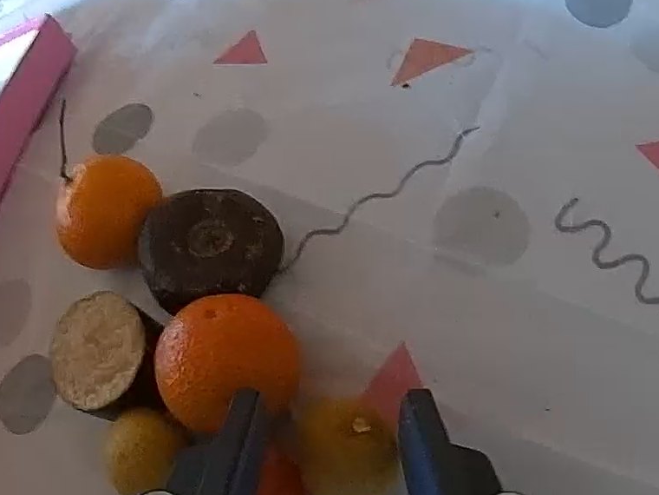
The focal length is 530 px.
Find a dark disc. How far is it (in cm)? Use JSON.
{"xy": [210, 247], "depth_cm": 15.4}
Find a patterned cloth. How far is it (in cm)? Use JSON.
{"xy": [648, 177], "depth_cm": 15.4}
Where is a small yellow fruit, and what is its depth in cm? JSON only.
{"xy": [145, 446], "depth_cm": 12.7}
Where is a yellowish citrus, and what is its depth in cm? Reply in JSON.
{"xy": [349, 464], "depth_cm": 11.7}
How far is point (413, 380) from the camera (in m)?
0.142
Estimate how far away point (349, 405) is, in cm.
12.7
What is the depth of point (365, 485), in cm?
11.7
